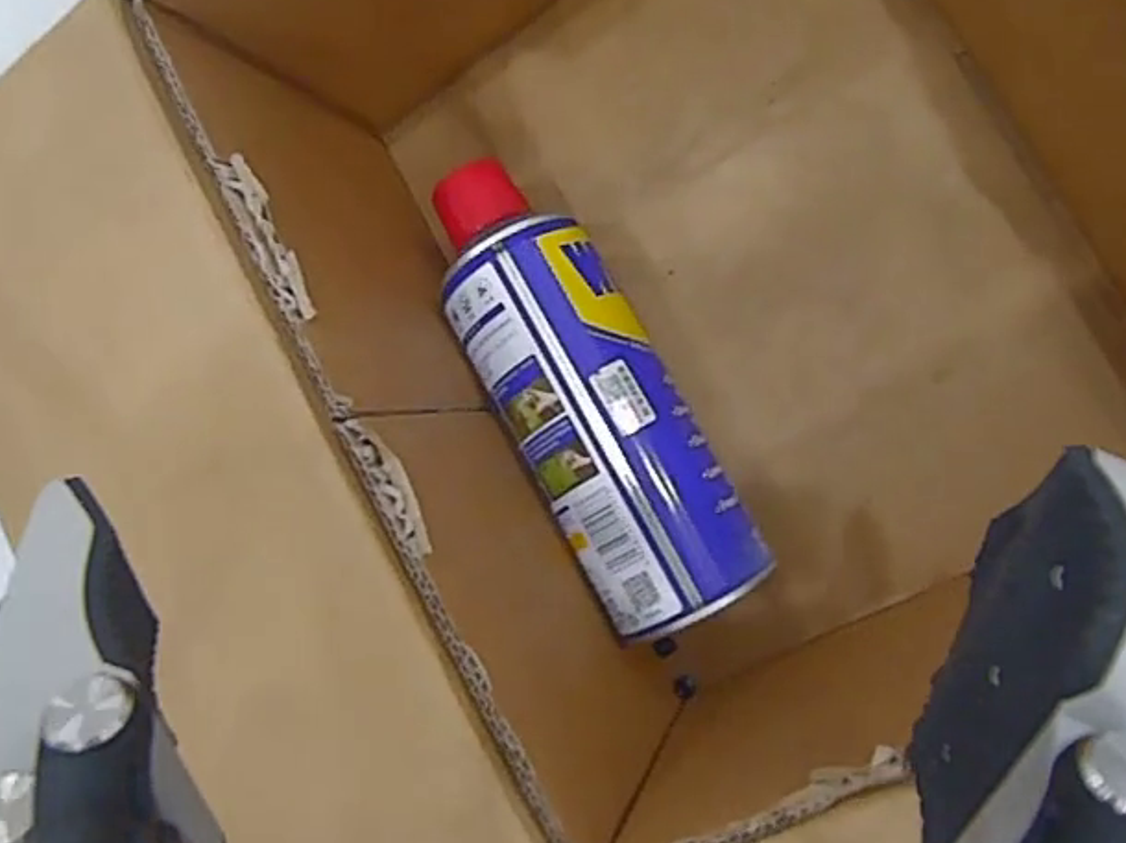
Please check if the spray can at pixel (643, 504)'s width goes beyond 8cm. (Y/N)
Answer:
N
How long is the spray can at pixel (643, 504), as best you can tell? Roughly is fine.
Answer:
Roughly 19cm
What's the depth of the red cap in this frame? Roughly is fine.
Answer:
Roughly 34cm
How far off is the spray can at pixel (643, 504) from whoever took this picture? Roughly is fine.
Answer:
Roughly 31cm
